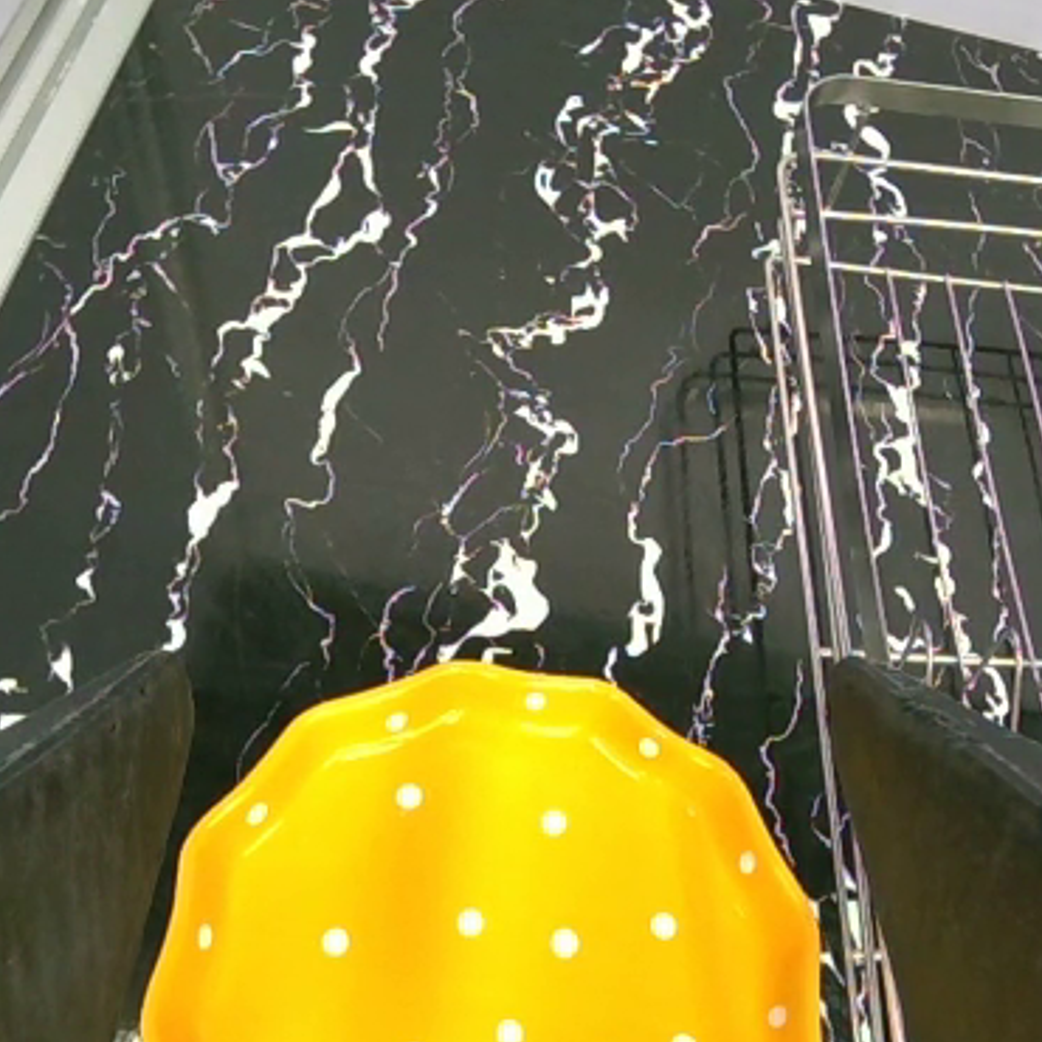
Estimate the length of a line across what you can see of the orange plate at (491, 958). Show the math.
Actual size: about 19.2 cm
Edges: (170, 937), (815, 937)
Apparent size = 815 - 170 = 645 px
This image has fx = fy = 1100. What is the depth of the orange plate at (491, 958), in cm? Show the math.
Depth = focal length * actual size / apparent size = 1100 * 19.2 / 645 = 32.7 cm
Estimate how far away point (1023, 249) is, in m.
0.561
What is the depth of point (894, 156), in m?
0.578
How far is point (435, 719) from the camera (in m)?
0.365
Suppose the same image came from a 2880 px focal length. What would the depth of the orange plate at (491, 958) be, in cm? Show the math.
Depth = focal length * actual size / apparent size = 2880 * 19.2 / 645 = 85.7 cm
